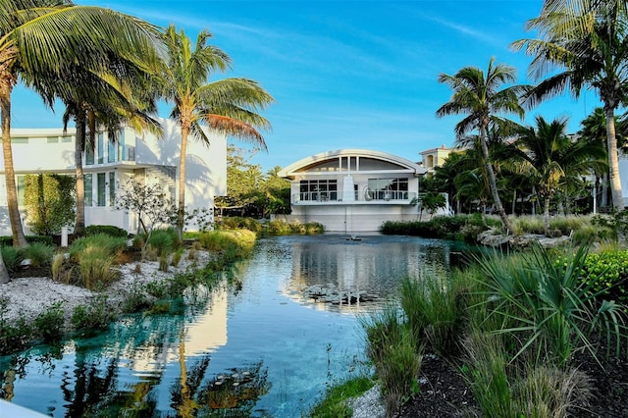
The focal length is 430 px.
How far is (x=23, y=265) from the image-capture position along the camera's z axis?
950cm

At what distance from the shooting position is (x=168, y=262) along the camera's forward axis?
12.8 metres

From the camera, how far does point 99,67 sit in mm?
10023

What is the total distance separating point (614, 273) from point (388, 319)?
96.3 inches

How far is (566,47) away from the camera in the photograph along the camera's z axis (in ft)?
43.1

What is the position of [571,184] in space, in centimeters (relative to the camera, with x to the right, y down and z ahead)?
(1326, -124, 2217)

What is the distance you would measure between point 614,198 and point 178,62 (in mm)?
15066

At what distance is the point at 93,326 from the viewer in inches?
288

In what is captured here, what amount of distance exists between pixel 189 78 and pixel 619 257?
1494 cm

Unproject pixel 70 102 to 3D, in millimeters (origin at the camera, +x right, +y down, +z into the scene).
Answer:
(-8015, -3500, 14156)

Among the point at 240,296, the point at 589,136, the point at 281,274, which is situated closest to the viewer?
the point at 240,296

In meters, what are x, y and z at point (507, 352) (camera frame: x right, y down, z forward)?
(1.73, 1.28, 3.83)

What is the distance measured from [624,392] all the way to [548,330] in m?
0.64

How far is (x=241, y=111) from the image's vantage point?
18.0m

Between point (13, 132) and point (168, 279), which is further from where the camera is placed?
point (13, 132)

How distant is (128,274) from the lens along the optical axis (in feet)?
34.4

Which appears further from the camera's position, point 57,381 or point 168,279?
point 168,279

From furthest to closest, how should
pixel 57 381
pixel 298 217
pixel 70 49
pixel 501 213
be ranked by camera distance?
pixel 298 217, pixel 501 213, pixel 70 49, pixel 57 381

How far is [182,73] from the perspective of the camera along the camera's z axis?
1623 cm

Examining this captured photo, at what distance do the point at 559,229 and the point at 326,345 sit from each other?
18.1m

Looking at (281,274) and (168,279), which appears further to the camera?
(281,274)

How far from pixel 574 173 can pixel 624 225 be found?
33.6 feet

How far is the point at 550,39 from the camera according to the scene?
41.2ft
